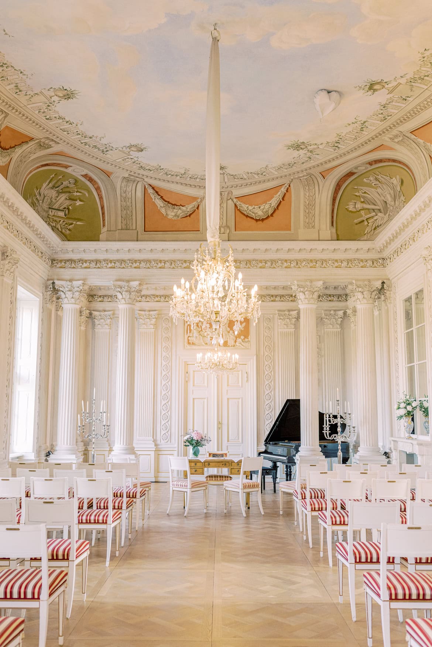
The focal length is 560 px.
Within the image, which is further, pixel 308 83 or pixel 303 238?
pixel 303 238

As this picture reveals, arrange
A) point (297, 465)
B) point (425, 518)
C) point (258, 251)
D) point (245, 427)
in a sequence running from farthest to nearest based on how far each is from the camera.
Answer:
point (245, 427), point (258, 251), point (297, 465), point (425, 518)

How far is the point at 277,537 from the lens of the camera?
760 centimetres

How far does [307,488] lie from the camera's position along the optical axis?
23.7ft

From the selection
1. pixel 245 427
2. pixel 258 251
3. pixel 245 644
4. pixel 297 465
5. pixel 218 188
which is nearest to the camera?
pixel 245 644

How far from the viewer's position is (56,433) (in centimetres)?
1216

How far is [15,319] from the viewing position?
32.9ft

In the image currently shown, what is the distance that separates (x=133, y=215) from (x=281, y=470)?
758 centimetres

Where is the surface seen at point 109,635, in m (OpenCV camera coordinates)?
(-0.79, 2.32, 4.19)

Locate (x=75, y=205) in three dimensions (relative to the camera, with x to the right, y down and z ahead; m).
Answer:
(-3.01, -2.53, 12.12)

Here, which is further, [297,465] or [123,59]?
[297,465]

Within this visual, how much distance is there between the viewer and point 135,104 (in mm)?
8312

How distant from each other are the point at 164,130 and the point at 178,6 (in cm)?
305

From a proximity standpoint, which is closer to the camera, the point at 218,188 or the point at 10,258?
the point at 218,188

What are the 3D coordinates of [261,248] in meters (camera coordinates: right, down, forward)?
(0.96, -1.56, 11.75)

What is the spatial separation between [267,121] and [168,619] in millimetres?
7152

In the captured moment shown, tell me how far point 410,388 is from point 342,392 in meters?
3.68

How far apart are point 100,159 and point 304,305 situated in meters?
5.06

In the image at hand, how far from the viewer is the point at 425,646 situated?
2939mm

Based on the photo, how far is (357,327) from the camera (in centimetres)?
1192

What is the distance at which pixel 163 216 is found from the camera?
12.2m

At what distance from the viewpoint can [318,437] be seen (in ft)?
38.6

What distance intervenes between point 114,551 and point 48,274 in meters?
6.76
